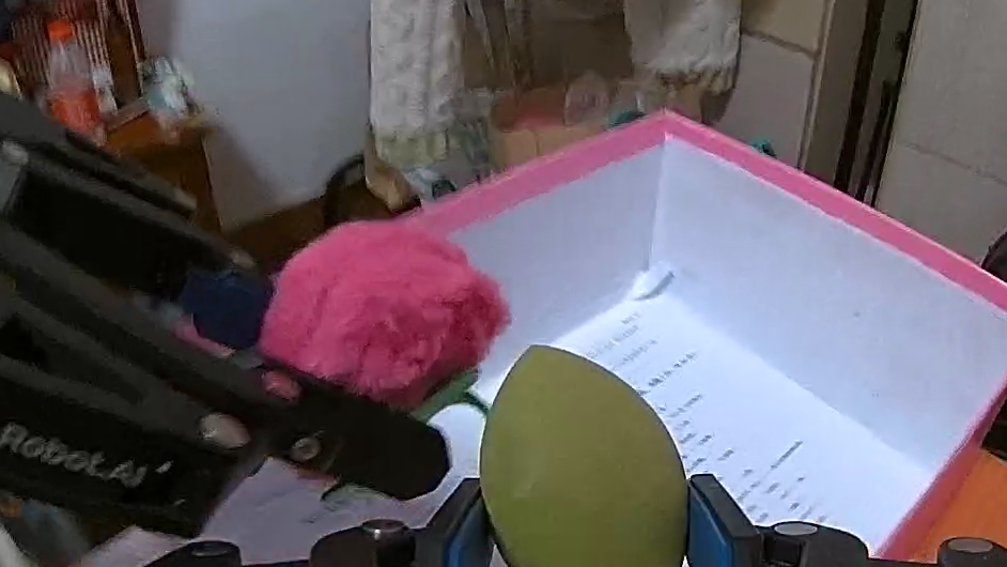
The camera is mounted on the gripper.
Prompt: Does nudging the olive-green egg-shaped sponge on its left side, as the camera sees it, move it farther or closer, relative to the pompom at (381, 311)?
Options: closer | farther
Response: farther

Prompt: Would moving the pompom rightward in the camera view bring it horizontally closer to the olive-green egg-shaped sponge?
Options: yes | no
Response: yes

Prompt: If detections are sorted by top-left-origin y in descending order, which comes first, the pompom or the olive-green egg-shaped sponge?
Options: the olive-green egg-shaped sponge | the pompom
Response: the olive-green egg-shaped sponge

